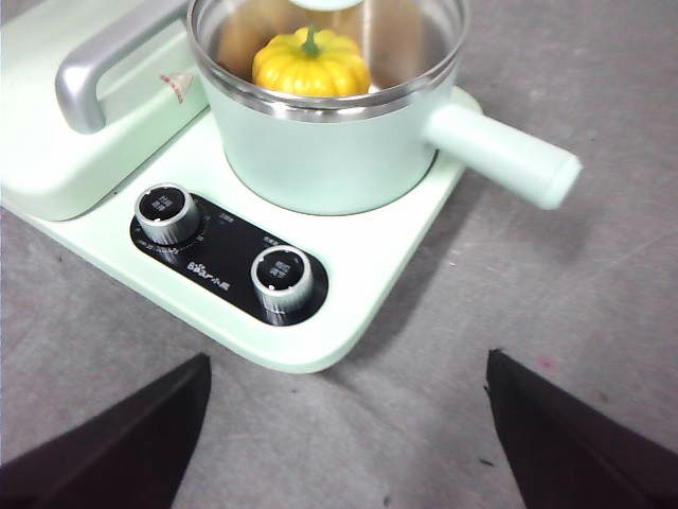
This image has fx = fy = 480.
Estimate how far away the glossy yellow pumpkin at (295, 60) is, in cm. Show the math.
Real size ≈ 7.4 cm
Endpoints: (253, 60), (363, 60)
Size in pixels = 363 - 253 = 110 px
Distance = focal length * real size / size in pixels = 480 * 7.4 / 110 = 32.3 cm
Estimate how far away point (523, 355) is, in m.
0.32
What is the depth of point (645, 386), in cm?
30.4
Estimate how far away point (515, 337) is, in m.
0.32
